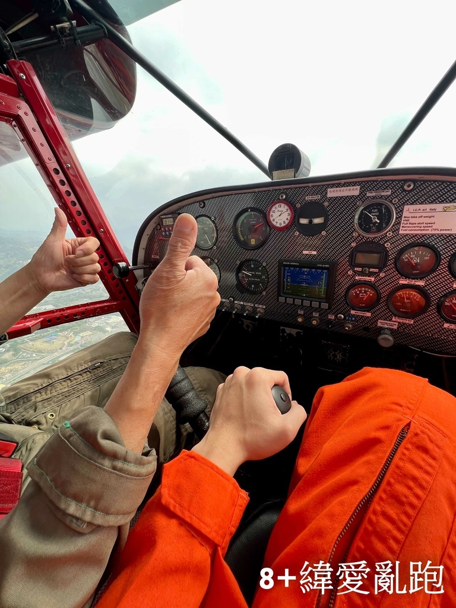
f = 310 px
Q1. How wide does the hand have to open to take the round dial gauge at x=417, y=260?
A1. 0.065 metres.

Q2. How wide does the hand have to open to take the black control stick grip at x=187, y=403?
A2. 0.038 metres.

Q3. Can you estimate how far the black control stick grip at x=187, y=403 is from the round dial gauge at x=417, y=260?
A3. 0.384 metres.

